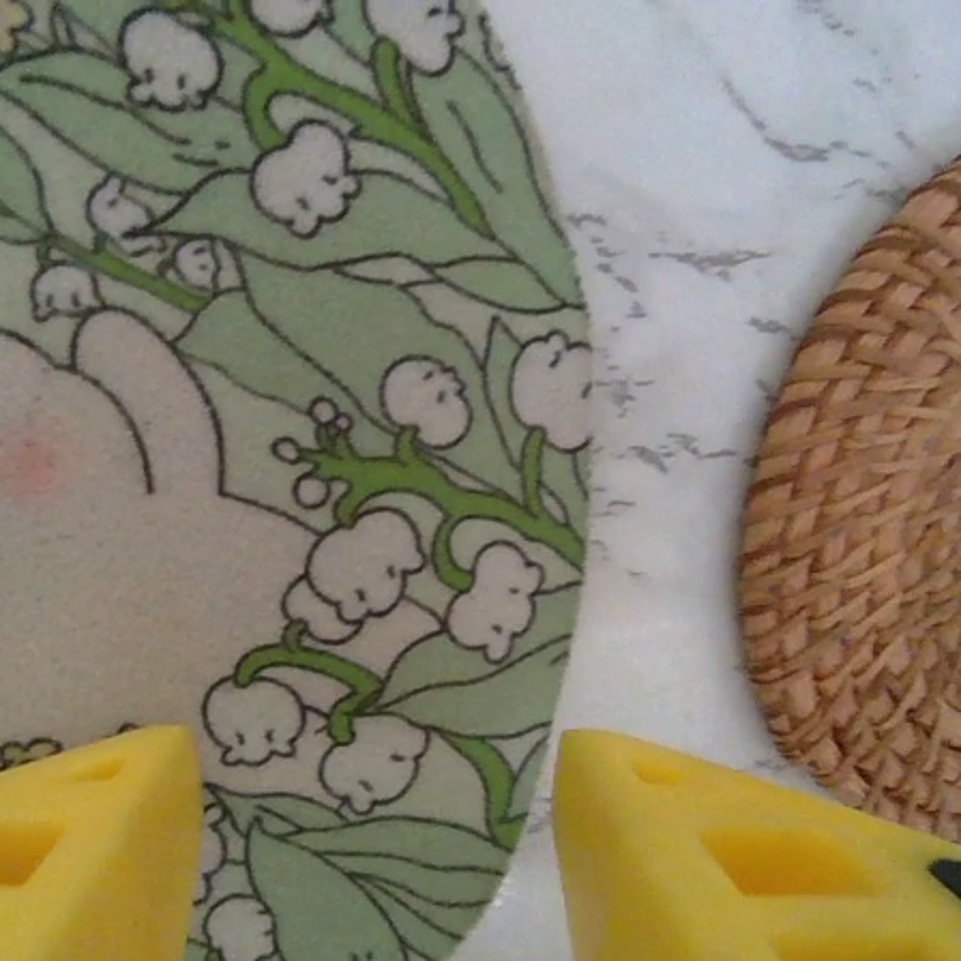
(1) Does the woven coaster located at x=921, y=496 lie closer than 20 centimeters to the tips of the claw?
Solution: Yes.
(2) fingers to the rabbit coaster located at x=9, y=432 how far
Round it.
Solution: 5 centimeters.
